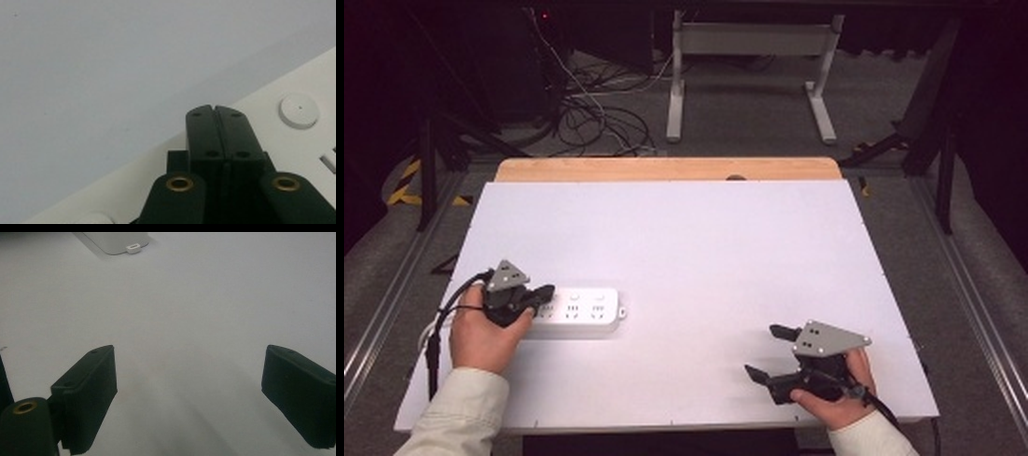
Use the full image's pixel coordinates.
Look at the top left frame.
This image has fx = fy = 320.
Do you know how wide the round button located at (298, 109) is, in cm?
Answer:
1.4
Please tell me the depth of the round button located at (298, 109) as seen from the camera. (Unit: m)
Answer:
0.120
